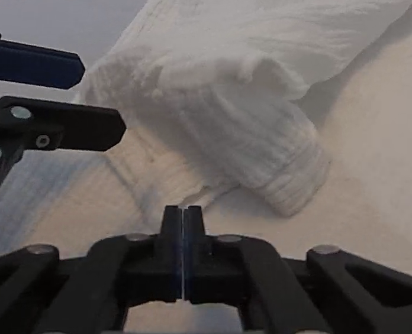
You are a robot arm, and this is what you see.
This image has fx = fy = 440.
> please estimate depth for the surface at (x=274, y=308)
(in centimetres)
6.9 centimetres
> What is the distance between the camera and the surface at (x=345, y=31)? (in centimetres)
20.0 centimetres
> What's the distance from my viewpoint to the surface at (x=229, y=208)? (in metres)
0.208 metres
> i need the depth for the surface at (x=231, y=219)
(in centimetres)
20.6 centimetres
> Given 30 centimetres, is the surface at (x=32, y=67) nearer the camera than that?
yes
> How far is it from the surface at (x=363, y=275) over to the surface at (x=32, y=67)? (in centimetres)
16.2 centimetres
